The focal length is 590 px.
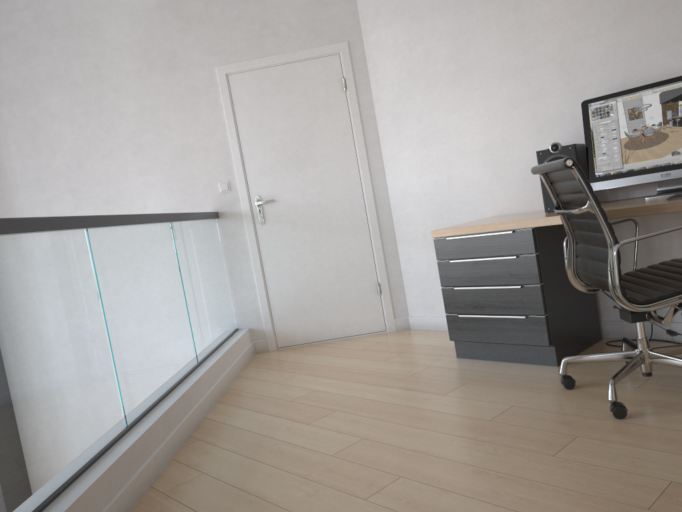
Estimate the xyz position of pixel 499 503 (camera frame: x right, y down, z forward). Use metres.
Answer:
(0.47, 0.74, 1.77)

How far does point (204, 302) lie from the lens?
3.76 meters

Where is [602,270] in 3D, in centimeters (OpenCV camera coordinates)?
(103, 6, 232)

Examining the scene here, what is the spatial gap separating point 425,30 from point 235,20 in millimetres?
1403

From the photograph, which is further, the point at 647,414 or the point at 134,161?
the point at 134,161

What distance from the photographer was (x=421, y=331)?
4.26m

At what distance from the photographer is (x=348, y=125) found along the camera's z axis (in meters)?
4.29

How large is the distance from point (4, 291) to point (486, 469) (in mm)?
1652

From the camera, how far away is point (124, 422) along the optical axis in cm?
243

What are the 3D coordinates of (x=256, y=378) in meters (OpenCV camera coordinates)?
(-0.53, 0.77, 3.73)

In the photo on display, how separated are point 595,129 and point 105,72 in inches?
133

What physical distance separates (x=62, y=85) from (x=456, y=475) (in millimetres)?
3960

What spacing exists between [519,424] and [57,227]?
1.90m

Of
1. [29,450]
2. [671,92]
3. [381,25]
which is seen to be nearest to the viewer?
[29,450]

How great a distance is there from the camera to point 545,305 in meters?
2.90

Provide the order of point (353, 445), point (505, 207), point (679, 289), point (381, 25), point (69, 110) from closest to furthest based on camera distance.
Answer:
point (679, 289) → point (353, 445) → point (505, 207) → point (381, 25) → point (69, 110)

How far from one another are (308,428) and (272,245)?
6.38ft

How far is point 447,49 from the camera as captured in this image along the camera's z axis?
3.73 meters

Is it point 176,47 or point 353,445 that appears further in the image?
point 176,47

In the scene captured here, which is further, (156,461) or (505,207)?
(505,207)

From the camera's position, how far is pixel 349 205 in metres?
4.34

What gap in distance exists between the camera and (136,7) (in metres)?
4.30

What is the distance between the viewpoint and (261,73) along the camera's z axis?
4.29 metres
